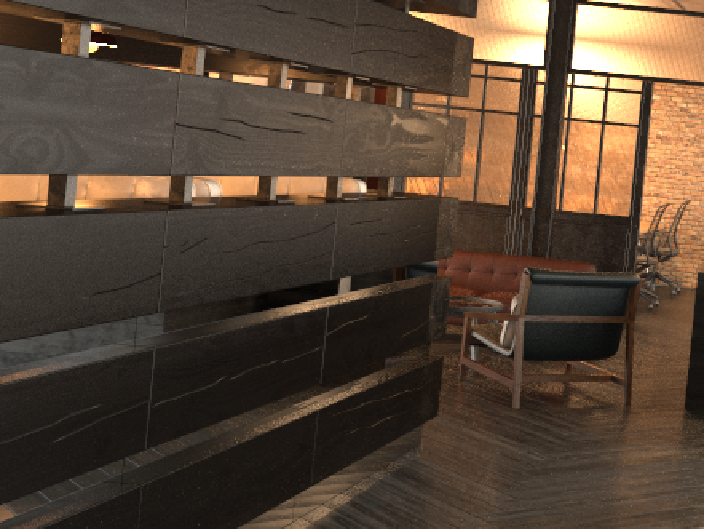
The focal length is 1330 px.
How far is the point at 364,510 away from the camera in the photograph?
568cm

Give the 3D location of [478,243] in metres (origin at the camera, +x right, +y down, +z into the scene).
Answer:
(1.06, -0.18, 12.60)

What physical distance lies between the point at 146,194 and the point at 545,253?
21.8ft

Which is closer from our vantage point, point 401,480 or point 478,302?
point 401,480

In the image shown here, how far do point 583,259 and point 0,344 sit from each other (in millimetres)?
8953

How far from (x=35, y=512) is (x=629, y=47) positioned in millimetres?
7924

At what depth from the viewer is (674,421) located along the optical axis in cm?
758

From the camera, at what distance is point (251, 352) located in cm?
486

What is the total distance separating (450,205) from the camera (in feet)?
21.9

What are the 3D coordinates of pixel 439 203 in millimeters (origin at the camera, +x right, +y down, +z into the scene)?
(377, -276, 6514)

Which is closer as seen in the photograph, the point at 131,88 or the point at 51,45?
the point at 131,88

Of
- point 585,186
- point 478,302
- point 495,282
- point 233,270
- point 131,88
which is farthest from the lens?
point 585,186

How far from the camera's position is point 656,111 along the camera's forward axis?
15617 millimetres

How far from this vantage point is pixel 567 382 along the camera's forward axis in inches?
345

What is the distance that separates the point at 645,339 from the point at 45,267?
307 inches

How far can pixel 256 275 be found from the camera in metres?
4.84

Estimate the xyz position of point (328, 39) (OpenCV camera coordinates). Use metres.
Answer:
(-0.08, -0.79, 5.11)

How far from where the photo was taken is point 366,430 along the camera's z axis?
19.6 ft

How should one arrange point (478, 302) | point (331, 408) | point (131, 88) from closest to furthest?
point (131, 88)
point (331, 408)
point (478, 302)

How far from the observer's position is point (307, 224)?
515 cm

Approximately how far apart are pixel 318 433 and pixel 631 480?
1518 millimetres

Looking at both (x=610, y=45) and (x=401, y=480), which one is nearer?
(x=401, y=480)

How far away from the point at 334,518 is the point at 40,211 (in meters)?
2.15
